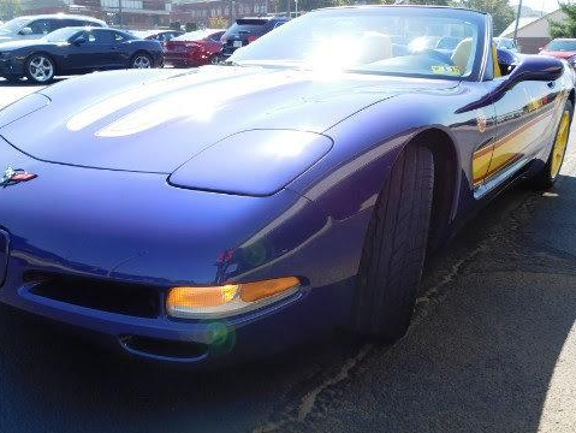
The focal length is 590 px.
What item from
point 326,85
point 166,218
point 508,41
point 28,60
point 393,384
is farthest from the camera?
point 508,41

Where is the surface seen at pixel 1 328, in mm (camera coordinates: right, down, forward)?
(-1003, 394, 2038)

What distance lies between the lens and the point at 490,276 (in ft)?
9.10

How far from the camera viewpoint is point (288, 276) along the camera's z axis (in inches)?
59.3

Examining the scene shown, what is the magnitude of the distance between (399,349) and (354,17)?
1.99 metres

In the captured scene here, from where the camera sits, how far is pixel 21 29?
1354cm

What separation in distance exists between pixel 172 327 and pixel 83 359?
23.7 inches

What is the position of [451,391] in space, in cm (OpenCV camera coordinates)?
(51, 55, 186)

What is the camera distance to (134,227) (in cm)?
144

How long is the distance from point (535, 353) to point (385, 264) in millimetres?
712

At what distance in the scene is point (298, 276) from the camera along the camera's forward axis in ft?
5.02

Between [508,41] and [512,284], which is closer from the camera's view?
[512,284]

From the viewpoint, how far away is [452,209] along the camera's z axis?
2.34 metres

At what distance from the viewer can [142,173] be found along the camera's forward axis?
5.33 feet

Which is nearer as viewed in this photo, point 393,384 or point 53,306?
point 53,306

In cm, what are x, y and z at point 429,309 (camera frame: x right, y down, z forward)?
(57, 38, 239)

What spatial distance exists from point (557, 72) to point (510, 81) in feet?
1.28

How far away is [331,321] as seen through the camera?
5.56 feet

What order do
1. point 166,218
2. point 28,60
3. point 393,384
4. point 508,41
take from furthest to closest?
point 508,41 > point 28,60 > point 393,384 > point 166,218

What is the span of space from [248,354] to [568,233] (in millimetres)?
2597

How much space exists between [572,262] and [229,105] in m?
2.00

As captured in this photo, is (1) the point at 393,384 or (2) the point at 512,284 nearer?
(1) the point at 393,384

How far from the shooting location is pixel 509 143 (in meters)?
2.93
